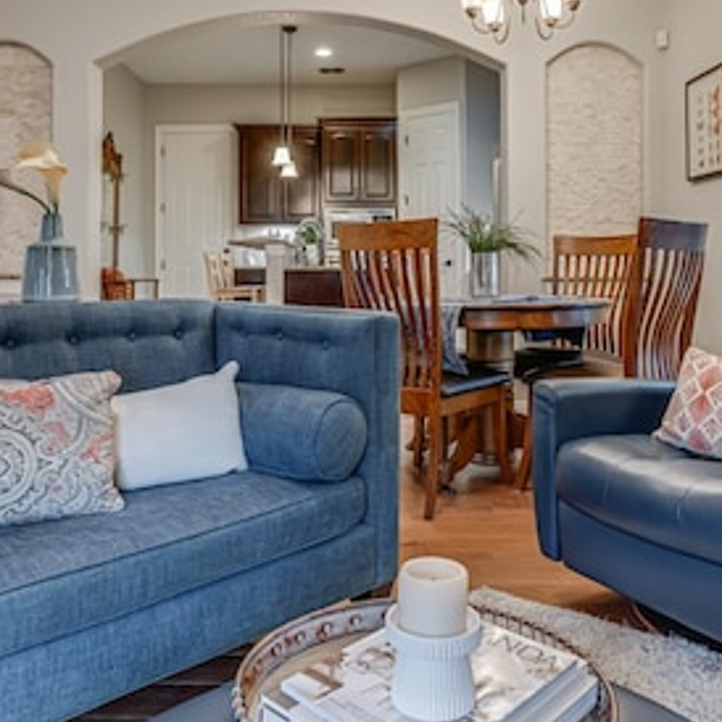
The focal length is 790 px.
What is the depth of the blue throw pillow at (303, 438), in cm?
186.9
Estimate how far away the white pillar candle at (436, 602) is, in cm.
88.3
